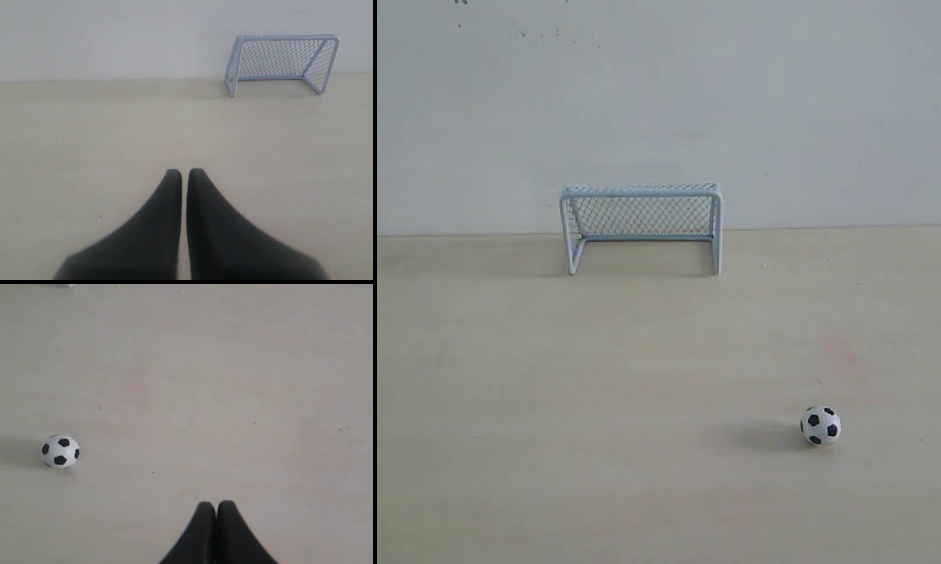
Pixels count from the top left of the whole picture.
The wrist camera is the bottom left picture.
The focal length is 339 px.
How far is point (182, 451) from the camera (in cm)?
37.8
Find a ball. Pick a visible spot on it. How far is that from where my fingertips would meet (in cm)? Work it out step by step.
Where the fingertips would meet: pixel (218, 526), depth ≈ 12.0 cm
Ball: pixel (60, 452), depth ≈ 33.0 cm
Forward = object depth − fingertip depth = 33.0 − 12.0 = 21.0 cm
Right of the fingertips ≈ -15.2 cm
Down from the fingertips ≈ -1.6 cm
Distance = √(forward² + right² + down²) = √(21.0² + (-15.2)² + (-1.6)²) = 26.0 cm
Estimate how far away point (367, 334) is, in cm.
50.4
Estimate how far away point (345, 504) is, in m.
0.369
